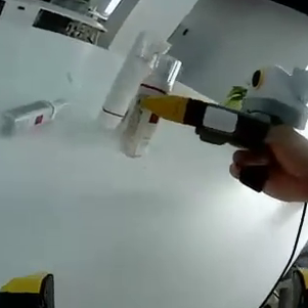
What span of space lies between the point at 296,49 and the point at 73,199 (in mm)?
2801

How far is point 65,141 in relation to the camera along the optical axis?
0.30 meters

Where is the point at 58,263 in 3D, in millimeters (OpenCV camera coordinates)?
(-86, 93, 159)

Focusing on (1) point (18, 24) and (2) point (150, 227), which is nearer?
(2) point (150, 227)

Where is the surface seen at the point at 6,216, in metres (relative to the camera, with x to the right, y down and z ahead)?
(-0.140, 0.054, 0.163)

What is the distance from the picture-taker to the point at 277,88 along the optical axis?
0.638 ft

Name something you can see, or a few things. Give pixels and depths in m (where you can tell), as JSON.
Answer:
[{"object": "tube", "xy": [125, 81], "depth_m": 0.341}, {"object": "clear bottle", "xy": [137, 132]}, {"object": "small bottle", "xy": [33, 114], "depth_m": 0.260}]

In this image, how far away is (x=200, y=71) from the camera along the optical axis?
289.2 cm

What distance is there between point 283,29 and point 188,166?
109.22 inches

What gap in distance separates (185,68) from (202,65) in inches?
11.35

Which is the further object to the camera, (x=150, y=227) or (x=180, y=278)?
(x=150, y=227)

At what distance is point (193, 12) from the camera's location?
3.07 meters

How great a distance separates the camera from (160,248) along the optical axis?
0.776ft

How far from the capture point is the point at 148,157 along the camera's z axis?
15.38 inches

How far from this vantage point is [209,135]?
8.68 inches

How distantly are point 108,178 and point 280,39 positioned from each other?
284.4cm

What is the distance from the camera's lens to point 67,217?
0.667ft

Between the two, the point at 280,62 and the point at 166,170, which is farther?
the point at 280,62
